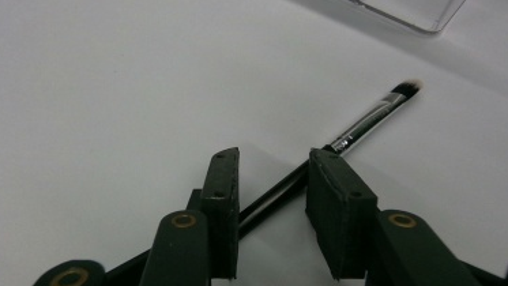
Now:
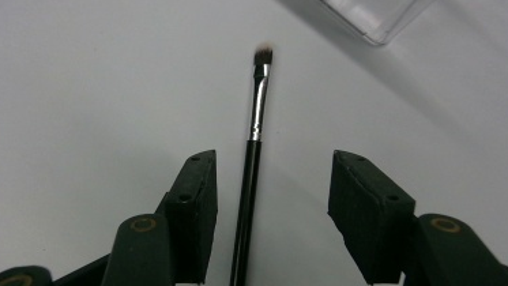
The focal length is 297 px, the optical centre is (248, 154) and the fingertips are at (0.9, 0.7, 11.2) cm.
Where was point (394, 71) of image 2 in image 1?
[458, 59]
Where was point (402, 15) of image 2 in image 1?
[448, 6]
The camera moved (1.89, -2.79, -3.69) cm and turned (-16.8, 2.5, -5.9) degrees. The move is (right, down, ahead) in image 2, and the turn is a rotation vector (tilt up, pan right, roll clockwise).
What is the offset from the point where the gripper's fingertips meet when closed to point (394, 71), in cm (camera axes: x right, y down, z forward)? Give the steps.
In image 1: (458, 59)
Lens distortion: small
Corrected for the turn = (458, 59) rotated by (16.8, -2.5, 5.9) degrees = (481, -19)
Disparity in y = -19 - 71 = -90 px
Pixels from centre = -19 - 154 = -173 px
Depth = (focal length * move down - pixels from centre * move ahead) / disparity = (297 * (-2.79) - (-173) * (-3.69)) / (-90) = (-828.63 - 638.37) / (-90) = -1467 / (-90) = 16.3 cm
Right of the camera = (x - centre x) * depth / focal length = (394 - 248) * 16.3 / 297 = 8.0 cm
Down from the camera = (y - centre y) * depth / focal length = (71 - 154) * 16.3 / 297 = -4.6 cm
Offset = (right, down, depth) - fingertips = (8.0, -4.6, 16.3) - (0.9, 0.7, 11.2) = (7.1, -5.3, 5.1) cm
Between the fingers? no
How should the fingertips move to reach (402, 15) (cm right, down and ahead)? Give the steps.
In image 1: (448, 6)
Lens distortion: small
Corrected for the turn = (448, 6) rotated by (16.8, -2.5, 5.9) degrees = (490, -90)
Disparity in y = -90 - 15 = -105 px
Pixels from centre = -90 - 154 = -244 px
Depth = (focal length * move down - pixels from centre * move ahead) / disparity = (297 * (-2.79) - (-244) * (-3.69)) / (-105) = (-828.63 - 900.36) / (-105) = -1728.99 / (-105) = 16.5 cm
Right of the camera = (x - centre x) * depth / focal length = (402 - 248) * 16.5 / 297 = 8.6 cm
Down from the camera = (y - centre y) * depth / focal length = (15 - 154) * 16.5 / 297 = -7.7 cm
Offset = (right, down, depth) - fingertips = (8.6, -7.7, 16.5) - (0.9, 0.7, 11.2) = (7.7, -8.4, 5.3) cm
Between the fingers? no
